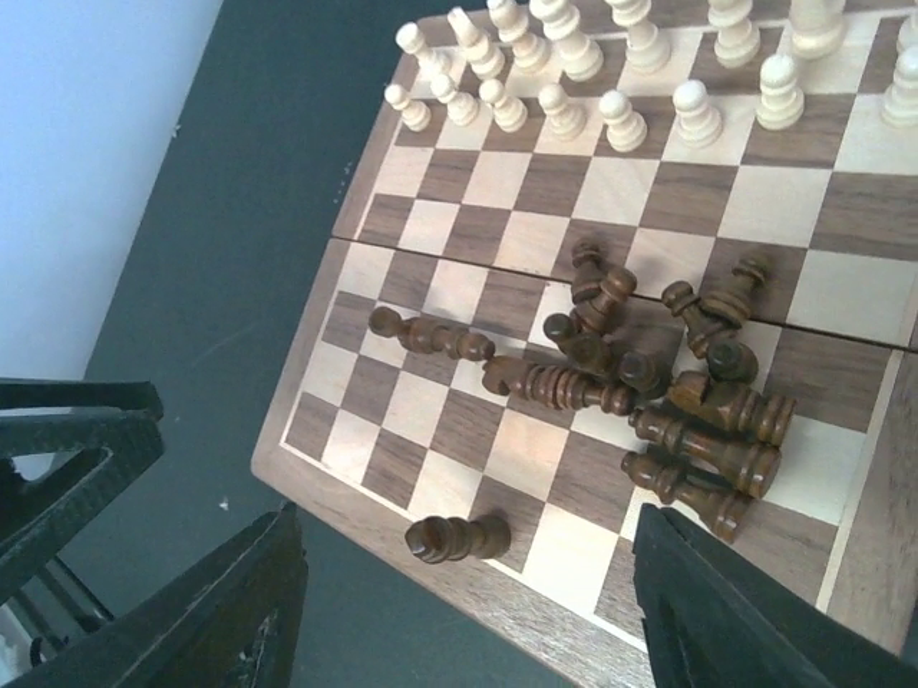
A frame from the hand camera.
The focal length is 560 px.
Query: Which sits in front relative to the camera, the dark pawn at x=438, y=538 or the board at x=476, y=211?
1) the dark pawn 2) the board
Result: 1
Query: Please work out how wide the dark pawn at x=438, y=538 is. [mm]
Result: 14 millimeters.
